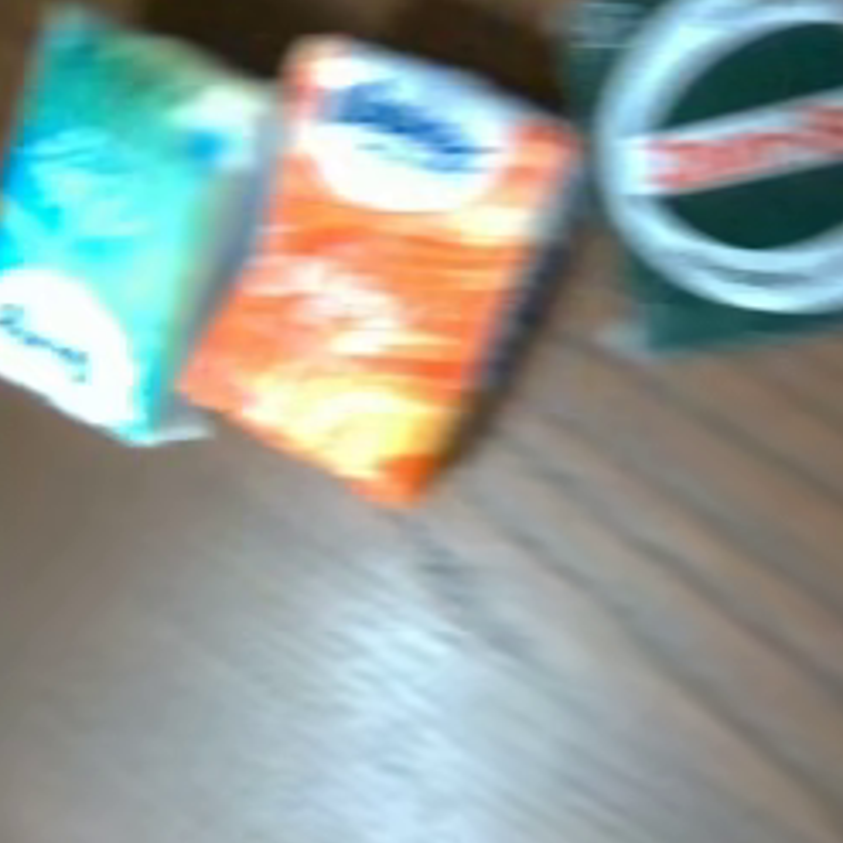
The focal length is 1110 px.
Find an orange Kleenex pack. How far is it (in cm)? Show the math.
Pixel: (343, 360)
Opposite edges: (277, 440), (460, 74)
Apparent size = √((460 - 277)² + (440 - 74)²) = 409 px
Actual size ≈ 7.2 cm
Depth = focal length × actual size / apparent size = 1110 × 7.2 / 409 = 19.5 cm
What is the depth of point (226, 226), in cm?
20.3
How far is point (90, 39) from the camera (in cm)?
20.9
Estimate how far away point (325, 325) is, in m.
0.194
